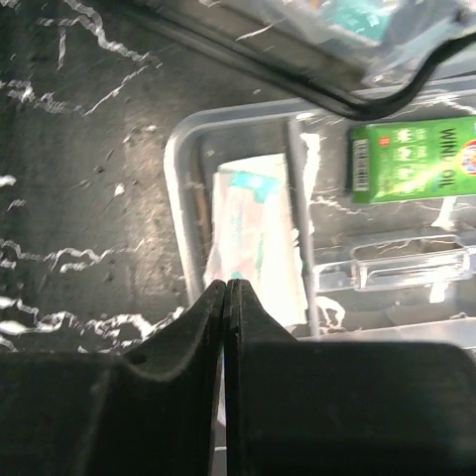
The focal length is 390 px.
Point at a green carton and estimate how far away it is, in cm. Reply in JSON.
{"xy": [443, 158], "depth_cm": 16.3}
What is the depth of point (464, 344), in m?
0.209
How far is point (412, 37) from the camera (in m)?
0.144
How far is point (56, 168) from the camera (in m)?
0.190
